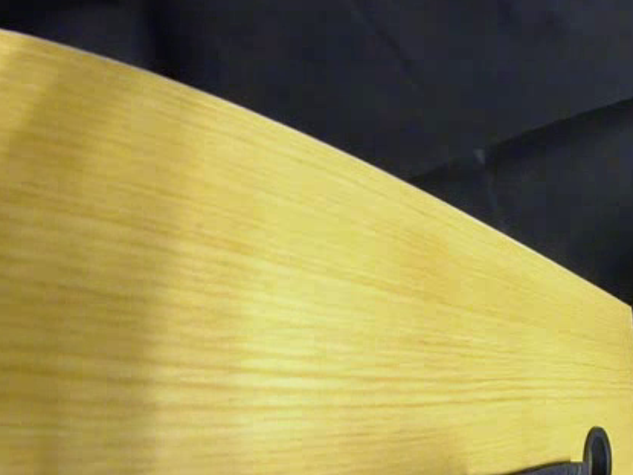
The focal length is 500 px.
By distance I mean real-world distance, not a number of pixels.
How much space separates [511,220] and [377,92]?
0.251 metres

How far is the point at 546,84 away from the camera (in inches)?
18.63

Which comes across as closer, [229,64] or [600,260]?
[600,260]

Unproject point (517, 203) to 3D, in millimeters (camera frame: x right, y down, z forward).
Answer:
(247, -54, 578)

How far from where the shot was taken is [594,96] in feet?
1.501

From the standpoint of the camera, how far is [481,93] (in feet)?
1.680

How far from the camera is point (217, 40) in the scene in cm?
58.3

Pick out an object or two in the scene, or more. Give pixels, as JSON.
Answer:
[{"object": "pale wooden table", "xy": [125, 310]}]

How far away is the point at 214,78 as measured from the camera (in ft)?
2.021

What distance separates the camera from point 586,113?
473 millimetres

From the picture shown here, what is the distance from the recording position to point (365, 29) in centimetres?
51.6

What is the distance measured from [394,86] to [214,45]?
0.248 meters

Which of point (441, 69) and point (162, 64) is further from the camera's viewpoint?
point (162, 64)

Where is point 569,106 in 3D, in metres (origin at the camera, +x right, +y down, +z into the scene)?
(0.259, -0.179, 0.477)

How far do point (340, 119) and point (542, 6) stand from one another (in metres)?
0.274

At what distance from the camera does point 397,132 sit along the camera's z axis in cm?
58.3

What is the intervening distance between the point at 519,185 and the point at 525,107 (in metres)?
0.118

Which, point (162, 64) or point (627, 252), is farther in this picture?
point (162, 64)
